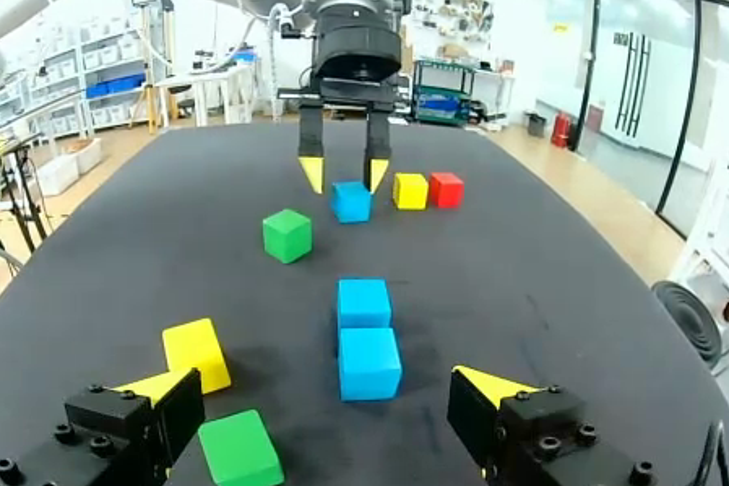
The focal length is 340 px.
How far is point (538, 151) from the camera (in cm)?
330.4
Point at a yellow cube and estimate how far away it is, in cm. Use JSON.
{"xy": [409, 186], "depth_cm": 35.1}
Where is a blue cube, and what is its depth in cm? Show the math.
Location: (369, 356)
Edges: (340, 364), (400, 364)
Span in pixels = 400 - 340 = 60 px
True span ≈ 3.1 cm
Distance from the camera = focal length × true span / span in pixels = 340 × 3.1 / 60 = 17.6 cm
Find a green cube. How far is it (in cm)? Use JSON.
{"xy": [239, 451], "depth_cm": 12.3}
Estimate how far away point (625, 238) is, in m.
1.881
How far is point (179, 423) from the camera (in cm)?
8.3
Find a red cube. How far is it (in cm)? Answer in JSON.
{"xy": [445, 186], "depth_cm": 36.0}
